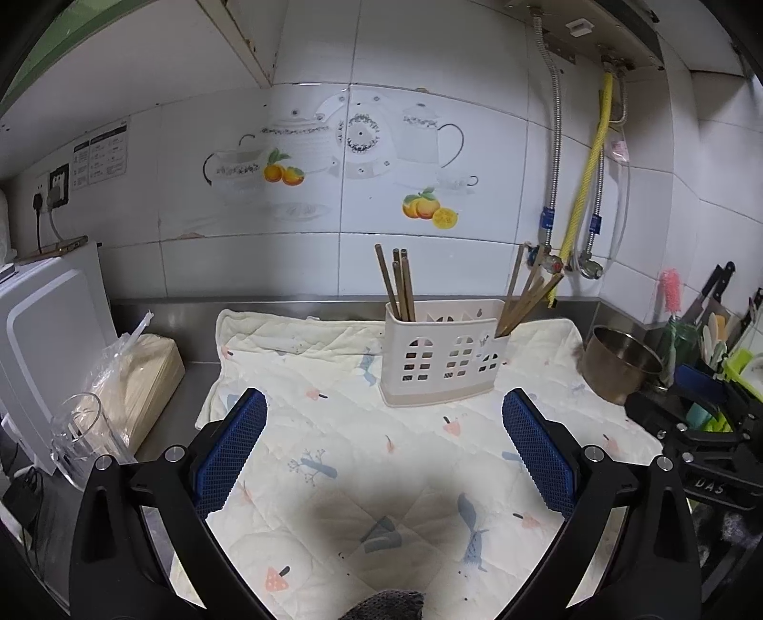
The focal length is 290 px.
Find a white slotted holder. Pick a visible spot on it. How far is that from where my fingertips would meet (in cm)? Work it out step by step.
Where the fingertips would meet: at (384, 384), depth ≈ 13.1 cm
White slotted holder: at (446, 356), depth ≈ 39.7 cm
Forward = object depth - fingertip depth = 39.7 - 13.1 = 26.6 cm
Right of the fingertips ≈ 8.6 cm
Down from the fingertips ≈ 3.2 cm
Distance = √(forward² + right² + down²) = √(26.6² + 8.6² + 3.2²) = 28.1 cm
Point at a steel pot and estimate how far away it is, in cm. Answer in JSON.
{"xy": [618, 365], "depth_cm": 38.8}
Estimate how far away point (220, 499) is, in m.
0.065
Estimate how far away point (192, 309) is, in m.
0.432
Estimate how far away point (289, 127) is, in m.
0.374
